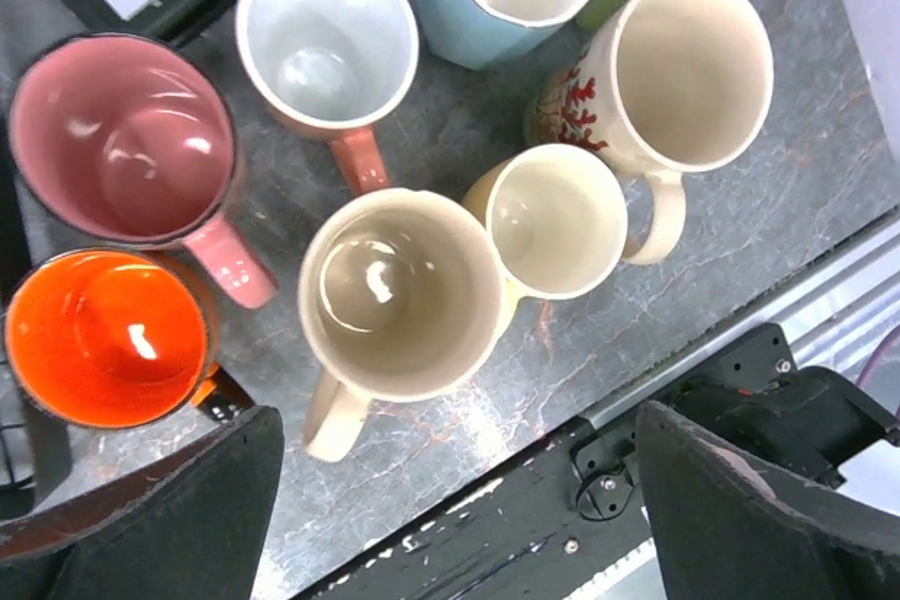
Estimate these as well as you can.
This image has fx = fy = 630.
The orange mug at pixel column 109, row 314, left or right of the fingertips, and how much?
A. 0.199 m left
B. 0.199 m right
A. 0.199 m left
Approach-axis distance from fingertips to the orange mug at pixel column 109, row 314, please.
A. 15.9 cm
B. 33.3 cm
A. 15.9 cm
